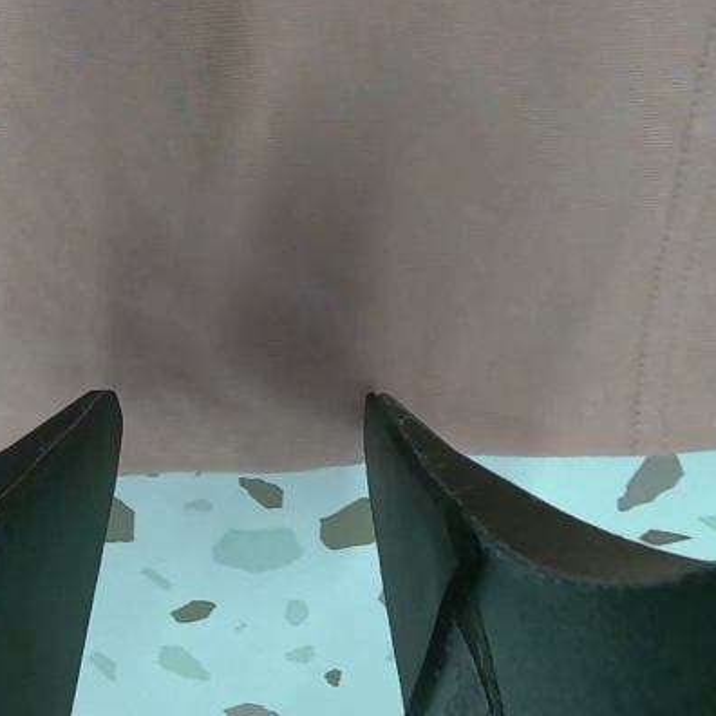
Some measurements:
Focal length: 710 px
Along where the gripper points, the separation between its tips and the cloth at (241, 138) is 3 centimetres.
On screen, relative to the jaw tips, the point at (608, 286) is higher.
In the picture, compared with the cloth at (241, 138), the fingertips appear lower.
